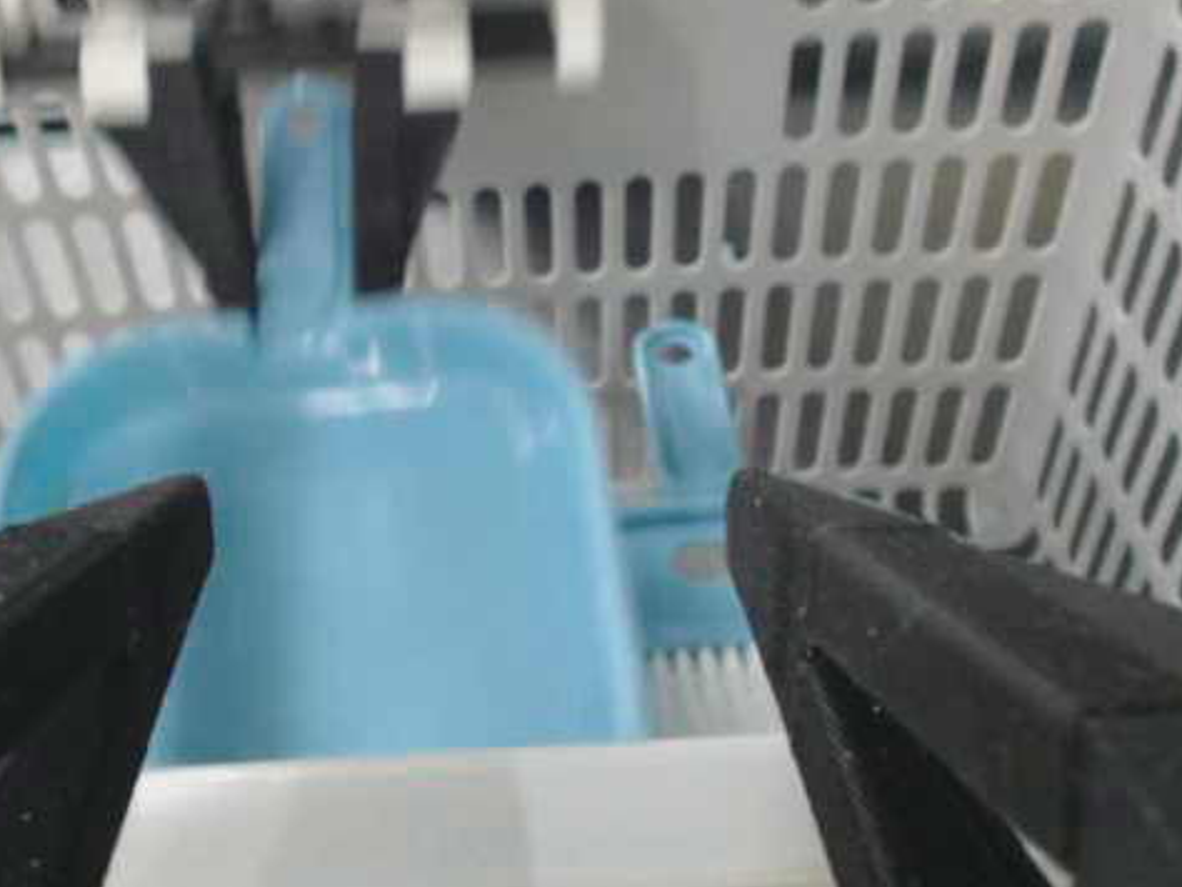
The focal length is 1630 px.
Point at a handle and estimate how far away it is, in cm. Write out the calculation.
Location: (678, 363)
Endpoints: (648, 423), (728, 407)
Size in pixels = √((728 − 648)² + (423 − 407)²) = 82 px
Physical size ≈ 2.2 cm
Depth = focal length × physical size / size in pixels = 1630 × 2.2 / 82 = 43.7 cm
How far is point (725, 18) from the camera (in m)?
0.40
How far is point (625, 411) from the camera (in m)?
0.48
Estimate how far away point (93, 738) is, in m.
0.13
